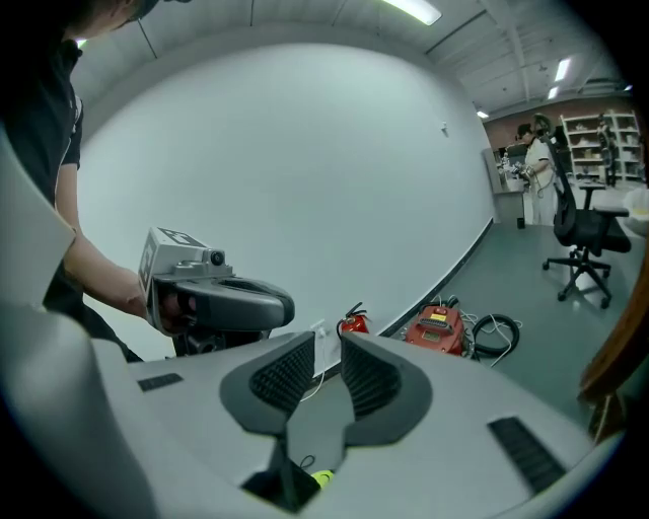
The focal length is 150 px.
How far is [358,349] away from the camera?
86mm

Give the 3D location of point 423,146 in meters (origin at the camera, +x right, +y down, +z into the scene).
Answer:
(0.755, -0.841, 0.883)

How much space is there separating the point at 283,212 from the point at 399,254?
72.6 centimetres

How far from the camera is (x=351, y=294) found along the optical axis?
835 mm

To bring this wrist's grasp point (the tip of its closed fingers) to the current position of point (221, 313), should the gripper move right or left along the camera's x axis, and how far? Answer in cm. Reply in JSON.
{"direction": "left", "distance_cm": 6.6}

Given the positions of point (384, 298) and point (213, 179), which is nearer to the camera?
point (213, 179)

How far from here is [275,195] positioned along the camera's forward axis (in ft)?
2.143

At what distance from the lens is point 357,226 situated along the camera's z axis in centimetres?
79.3

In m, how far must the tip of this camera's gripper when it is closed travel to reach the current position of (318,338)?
0.812

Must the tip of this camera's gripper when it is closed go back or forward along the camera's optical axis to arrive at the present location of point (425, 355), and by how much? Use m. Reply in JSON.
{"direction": "back", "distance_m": 0.046}

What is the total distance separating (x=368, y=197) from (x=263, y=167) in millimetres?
561

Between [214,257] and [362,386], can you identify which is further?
[214,257]

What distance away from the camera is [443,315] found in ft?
1.664

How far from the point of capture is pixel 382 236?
0.850 metres

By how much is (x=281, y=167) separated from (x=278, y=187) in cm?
9.7

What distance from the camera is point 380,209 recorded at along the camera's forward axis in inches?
32.46

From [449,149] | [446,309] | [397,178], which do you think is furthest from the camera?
[449,149]

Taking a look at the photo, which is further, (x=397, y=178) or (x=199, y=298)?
(x=397, y=178)

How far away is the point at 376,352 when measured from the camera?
74 mm

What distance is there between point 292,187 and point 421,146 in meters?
1.030

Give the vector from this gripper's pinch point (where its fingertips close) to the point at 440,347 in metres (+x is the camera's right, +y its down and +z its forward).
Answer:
(0.407, 0.255, 0.295)

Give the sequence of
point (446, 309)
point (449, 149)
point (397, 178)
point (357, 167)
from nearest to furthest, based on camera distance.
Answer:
point (446, 309), point (357, 167), point (397, 178), point (449, 149)

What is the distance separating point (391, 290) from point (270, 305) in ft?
3.187

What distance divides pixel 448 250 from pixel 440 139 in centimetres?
99.7

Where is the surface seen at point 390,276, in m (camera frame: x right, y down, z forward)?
(0.421, 0.119, 0.907)

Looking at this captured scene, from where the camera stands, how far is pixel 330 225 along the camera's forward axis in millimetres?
747

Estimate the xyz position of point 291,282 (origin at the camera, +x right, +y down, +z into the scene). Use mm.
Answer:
(-156, 122, 727)
